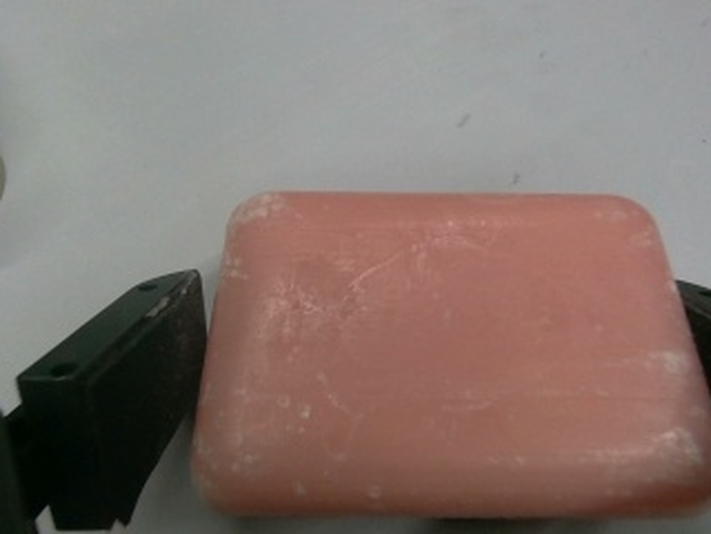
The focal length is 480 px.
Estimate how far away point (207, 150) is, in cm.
12.3
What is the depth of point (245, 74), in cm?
13.5
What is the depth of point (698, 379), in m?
0.07
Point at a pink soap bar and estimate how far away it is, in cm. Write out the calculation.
Location: (454, 357)
Opposite edges: (208, 353), (699, 357)
Size in the image = √((699 − 208)² + (357 − 353)²) = 491 px
True size ≈ 7.0 cm
Depth = focal length × true size / size in the image = 480 × 7.0 / 491 = 6.8 cm
